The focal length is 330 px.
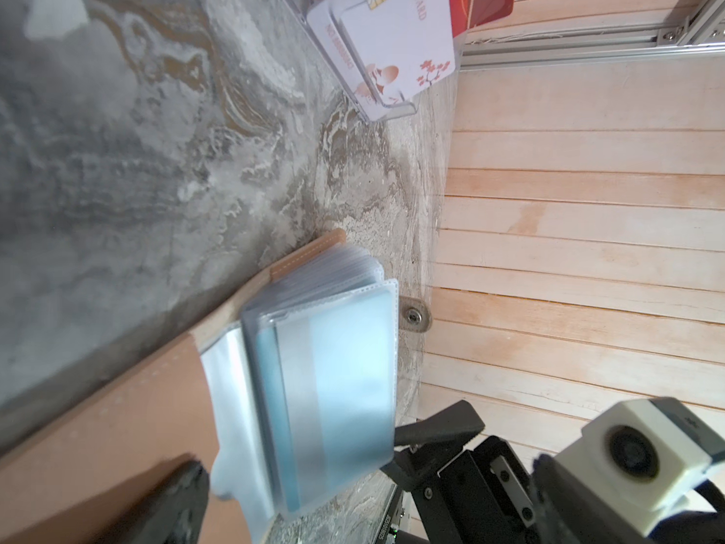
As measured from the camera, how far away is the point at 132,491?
0.242 feet

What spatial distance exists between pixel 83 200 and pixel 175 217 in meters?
0.02

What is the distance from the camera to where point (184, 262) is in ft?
0.30

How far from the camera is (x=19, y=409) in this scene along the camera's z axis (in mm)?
61

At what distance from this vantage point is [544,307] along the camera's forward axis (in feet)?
2.17

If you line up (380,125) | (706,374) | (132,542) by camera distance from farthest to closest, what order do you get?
(706,374)
(380,125)
(132,542)

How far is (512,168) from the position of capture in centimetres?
68.1

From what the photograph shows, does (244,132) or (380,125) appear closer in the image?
(244,132)

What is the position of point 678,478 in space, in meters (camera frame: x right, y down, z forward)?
(0.123, 0.074, 0.123)

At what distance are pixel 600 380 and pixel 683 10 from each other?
60.4cm

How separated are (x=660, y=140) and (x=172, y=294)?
81.9cm

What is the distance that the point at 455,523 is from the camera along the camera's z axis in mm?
190

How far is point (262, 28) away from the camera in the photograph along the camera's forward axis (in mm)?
113

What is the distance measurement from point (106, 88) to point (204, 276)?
47 millimetres

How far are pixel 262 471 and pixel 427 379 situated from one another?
0.65 meters

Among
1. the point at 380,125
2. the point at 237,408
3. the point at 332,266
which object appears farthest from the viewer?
the point at 380,125

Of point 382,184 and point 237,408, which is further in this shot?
point 382,184

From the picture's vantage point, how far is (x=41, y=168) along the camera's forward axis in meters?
0.06

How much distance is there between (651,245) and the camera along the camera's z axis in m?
0.61

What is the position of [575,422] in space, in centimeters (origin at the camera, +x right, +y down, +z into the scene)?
(42.5, 28.1, 64.2)

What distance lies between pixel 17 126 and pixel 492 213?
28.41 inches

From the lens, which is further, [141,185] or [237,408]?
[237,408]

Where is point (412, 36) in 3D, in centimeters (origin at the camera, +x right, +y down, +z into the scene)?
(2.4, -10.3, 16.0)
